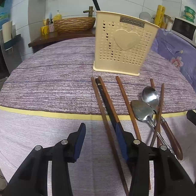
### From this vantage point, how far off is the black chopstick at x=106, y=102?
The depth is 0.169 meters.

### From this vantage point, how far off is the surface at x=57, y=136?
The depth is 0.125 meters.

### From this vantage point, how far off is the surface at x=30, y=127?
The depth is 0.126 meters.

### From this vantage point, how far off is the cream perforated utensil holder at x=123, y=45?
The depth is 0.175 meters.

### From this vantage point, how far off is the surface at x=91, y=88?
The depth is 0.195 meters.

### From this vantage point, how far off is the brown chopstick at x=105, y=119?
The depth is 0.149 meters.

